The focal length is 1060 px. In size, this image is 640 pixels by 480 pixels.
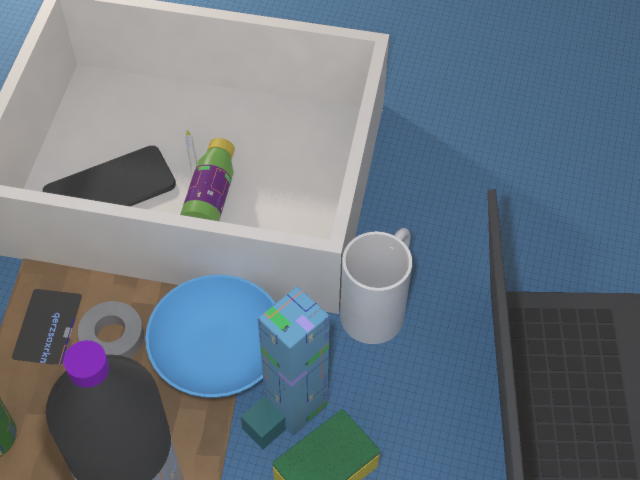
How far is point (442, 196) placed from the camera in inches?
48.15

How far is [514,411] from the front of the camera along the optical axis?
86.3 centimetres

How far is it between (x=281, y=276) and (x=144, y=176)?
235mm

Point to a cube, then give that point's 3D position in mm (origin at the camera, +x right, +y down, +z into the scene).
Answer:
(263, 422), at (-55, 178, 1034)

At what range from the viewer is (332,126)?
1275 mm

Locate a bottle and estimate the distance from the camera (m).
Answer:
(210, 182), 1.173 m

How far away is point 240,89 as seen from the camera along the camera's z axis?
1.307m

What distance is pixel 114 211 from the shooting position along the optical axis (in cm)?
106.3

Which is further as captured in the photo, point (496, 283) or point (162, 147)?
point (162, 147)

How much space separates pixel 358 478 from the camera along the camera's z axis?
1022 millimetres

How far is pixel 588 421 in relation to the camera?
105.6 cm

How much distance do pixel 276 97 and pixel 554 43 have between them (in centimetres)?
36.6

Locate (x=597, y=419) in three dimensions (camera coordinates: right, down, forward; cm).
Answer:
(27.7, 17.9, 105.7)

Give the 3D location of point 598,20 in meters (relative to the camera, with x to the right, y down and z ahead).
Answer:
(0.362, -0.285, 1.379)

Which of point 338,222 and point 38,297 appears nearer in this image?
point 338,222

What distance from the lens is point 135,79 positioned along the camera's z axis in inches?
51.78

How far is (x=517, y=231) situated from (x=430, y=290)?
129 millimetres

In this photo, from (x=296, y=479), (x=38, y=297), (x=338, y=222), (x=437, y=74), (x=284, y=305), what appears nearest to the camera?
(x=284, y=305)

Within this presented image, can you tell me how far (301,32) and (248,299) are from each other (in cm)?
31.6
